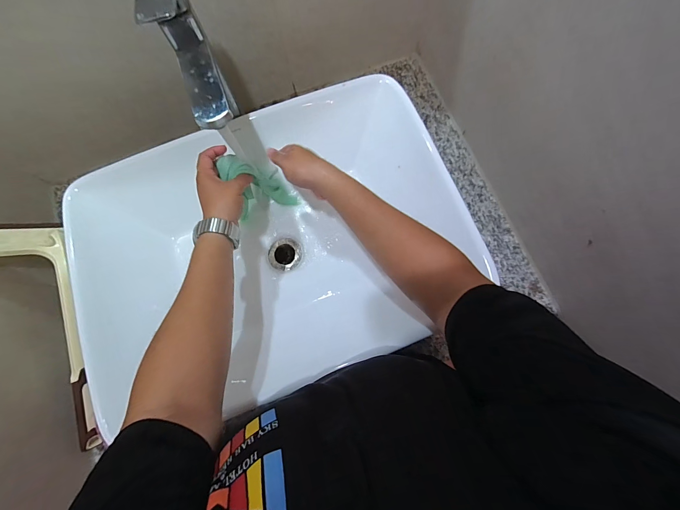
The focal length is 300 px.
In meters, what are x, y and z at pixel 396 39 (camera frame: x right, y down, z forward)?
(0.112, -0.431, 0.598)

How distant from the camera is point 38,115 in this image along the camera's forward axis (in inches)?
18.89

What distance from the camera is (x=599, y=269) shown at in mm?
415

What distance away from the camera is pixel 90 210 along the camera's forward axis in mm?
472

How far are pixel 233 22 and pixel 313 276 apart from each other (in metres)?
0.415

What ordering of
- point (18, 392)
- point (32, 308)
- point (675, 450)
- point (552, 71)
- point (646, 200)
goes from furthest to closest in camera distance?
point (32, 308) → point (18, 392) → point (552, 71) → point (646, 200) → point (675, 450)

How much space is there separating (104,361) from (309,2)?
619 millimetres

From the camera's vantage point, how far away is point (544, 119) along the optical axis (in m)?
0.409

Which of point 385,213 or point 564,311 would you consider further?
point 564,311

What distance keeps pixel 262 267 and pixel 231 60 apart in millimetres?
357

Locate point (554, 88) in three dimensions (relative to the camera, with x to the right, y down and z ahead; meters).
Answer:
(0.272, -0.212, 0.379)

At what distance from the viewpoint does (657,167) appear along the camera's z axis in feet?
1.024

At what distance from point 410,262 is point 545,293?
0.346 metres

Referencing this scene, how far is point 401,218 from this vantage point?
0.368 metres

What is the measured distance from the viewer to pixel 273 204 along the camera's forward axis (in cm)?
55.1

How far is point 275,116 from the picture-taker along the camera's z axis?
50.6cm

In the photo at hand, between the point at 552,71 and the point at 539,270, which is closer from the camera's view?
the point at 552,71

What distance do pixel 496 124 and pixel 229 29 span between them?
45.6 cm

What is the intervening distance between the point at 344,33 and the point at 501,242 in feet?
1.580

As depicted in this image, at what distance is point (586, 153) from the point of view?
0.370m

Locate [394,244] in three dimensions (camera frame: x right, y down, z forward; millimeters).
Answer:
(64, -13, 351)

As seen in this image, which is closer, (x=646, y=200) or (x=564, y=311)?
(x=646, y=200)

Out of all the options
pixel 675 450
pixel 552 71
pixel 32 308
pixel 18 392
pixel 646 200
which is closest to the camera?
pixel 675 450
